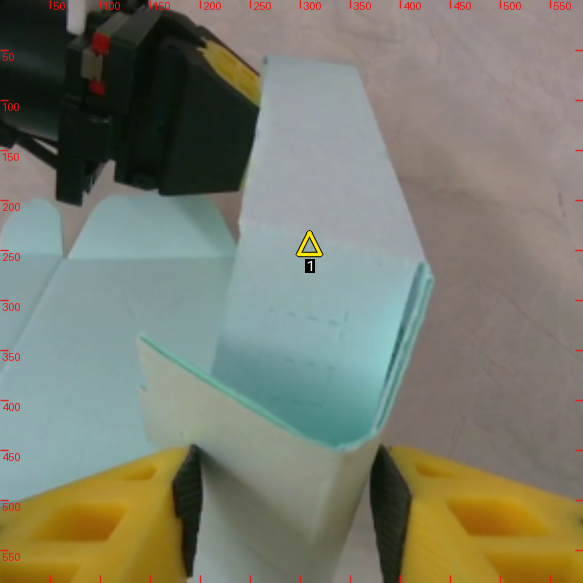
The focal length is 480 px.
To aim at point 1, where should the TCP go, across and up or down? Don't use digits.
Four millimetres to the right / forty-two millimetres up
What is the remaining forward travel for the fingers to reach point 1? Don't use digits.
Fourteen millimetres
